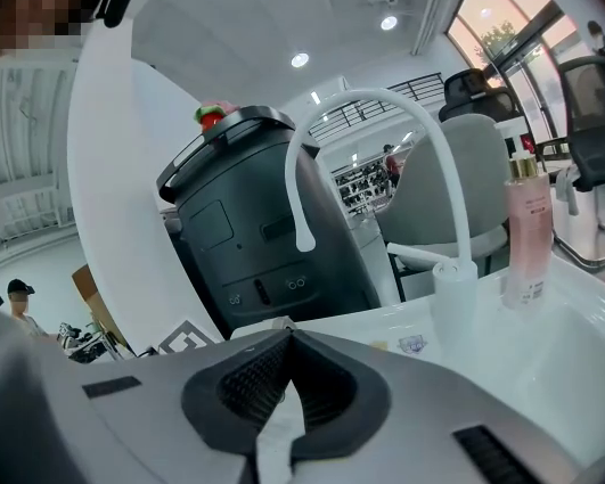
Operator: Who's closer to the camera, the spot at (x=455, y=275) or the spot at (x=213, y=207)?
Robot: Between the spot at (x=213, y=207) and the spot at (x=455, y=275), the nearer to the camera turns out to be the spot at (x=455, y=275).
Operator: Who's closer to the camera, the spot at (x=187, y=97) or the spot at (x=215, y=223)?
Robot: Between the spot at (x=215, y=223) and the spot at (x=187, y=97), the nearer to the camera turns out to be the spot at (x=215, y=223).
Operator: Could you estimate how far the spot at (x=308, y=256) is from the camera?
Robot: The camera sees the spot at (x=308, y=256) at a depth of 18.0 in.
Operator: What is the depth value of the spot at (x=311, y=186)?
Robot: The spot at (x=311, y=186) appears at a camera distance of 17.7 in.
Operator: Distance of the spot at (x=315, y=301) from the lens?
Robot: Relative to the camera, the spot at (x=315, y=301) sits at a depth of 18.8 in.
